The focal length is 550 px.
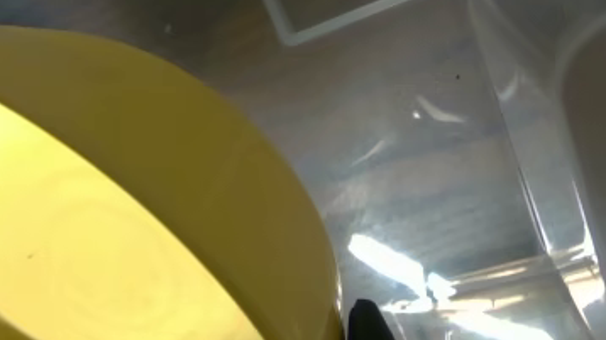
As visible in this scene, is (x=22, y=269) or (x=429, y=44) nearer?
(x=22, y=269)

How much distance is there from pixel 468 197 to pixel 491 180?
10mm

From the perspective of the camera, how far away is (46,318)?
0.452ft

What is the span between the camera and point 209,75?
0.634ft

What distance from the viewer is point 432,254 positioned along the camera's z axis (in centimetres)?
20.2

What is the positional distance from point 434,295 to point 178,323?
111 millimetres

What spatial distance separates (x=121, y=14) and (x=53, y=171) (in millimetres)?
91

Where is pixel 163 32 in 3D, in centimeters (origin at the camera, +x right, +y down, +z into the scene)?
(-4.8, -4.8, 19.1)

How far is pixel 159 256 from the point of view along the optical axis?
0.123 m

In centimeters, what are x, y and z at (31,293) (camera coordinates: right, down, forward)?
(-6.4, 2.9, 13.5)

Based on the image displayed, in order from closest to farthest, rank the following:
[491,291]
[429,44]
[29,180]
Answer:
[29,180], [429,44], [491,291]

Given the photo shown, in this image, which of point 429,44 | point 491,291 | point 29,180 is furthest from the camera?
point 491,291

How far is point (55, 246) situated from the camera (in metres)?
0.128

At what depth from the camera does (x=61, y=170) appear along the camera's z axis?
0.120 metres

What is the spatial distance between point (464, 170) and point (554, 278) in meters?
0.053

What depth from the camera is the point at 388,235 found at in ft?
0.667

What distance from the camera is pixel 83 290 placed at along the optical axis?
13.2cm

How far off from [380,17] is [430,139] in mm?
45

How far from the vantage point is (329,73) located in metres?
0.184

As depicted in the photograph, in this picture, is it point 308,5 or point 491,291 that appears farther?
point 491,291

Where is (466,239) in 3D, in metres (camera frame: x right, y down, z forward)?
(0.059, 0.025, 0.196)

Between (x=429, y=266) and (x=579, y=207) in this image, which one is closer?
(x=579, y=207)

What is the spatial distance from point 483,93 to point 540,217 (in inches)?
1.92
